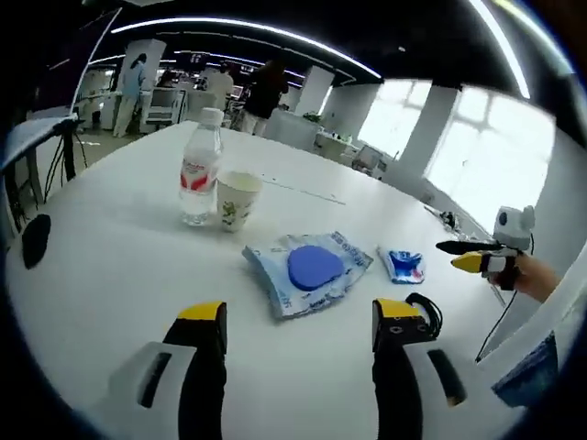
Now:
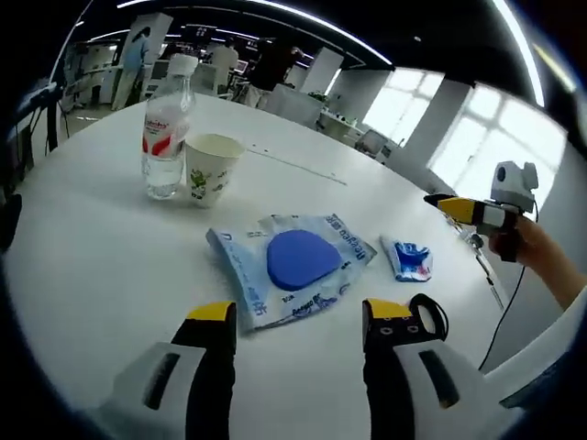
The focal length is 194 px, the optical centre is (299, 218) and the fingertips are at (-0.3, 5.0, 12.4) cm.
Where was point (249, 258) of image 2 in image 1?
[275, 267]
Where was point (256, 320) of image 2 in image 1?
[284, 310]
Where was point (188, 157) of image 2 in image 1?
[220, 191]
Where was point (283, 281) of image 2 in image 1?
[302, 284]
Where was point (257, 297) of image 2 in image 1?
[284, 294]
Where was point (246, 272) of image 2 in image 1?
[273, 278]
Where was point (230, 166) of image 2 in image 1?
[254, 198]
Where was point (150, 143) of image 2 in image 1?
[189, 180]
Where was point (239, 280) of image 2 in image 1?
[271, 283]
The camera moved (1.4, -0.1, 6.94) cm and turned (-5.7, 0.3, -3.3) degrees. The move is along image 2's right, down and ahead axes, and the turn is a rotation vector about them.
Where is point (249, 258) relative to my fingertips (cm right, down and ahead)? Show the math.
Same point in image 1: (275, 267)
Lens distortion: small
With the camera's turn undone = (275, 267) rotated by (5.7, -0.3, 3.3) degrees = (272, 245)
Disparity in x = 272 - 249 = 23 px
Pixels from centre = 272 - 299 = -27 px
Depth = (focal length · move right - pixels from centre · move ahead) / disparity = (194 · 1.4 - (-27) · 6.94) / 23 = (271.6 - (-187.38)) / 23 = 458.98 / 23 = 20.0 cm
Right of the camera ≈ -5.3 cm
Down from the camera ≈ 4.3 cm
From the fingertips = (right, down, depth) - fingertips = (-5.3, 4.3, 20.0) - (-0.3, 5.0, 12.4) = (-5.0, -0.7, 7.6) cm
Would the fingertips close on that exact spot? no
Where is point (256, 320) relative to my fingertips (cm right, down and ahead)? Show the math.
Same point in image 1: (284, 310)
Lens distortion: large, but it mostly cancels out here
With the camera's turn undone = (284, 310) rotated by (5.7, -0.3, 3.3) degrees = (279, 286)
Disparity in y = 286 - 320 = -34 px
Pixels from centre = 286 - 218 = 68 px
Depth = (focal length · move down - pixels from centre · move ahead) / disparity = (194 · (-0.1) - 68 · 6.94) / (-34) = (-19.4 - 471.92) / (-34) = -491.32 / (-34) = 14.5 cm
Right of the camera ≈ -3.6 cm
Down from the camera ≈ 8.7 cm
From the fingertips = (right, down, depth) - fingertips = (-3.6, 8.7, 14.5) - (-0.3, 5.0, 12.4) = (-3.3, 3.7, 2.1) cm
Would the fingertips close on that exact spot? no
